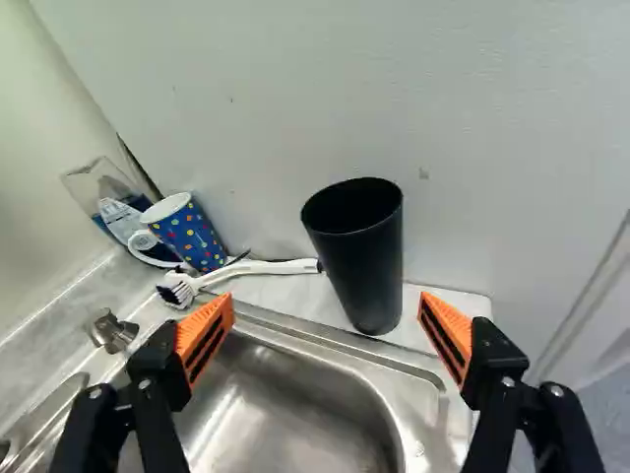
real length of the black cup near (352, 219): 0.161m
width across the black cup near (352, 219): 0.074m
Distance (the white-handled brush near (178, 290), the black cup near (352, 219)): 0.317m
the black cup near (352, 219) camera depth: 0.252m
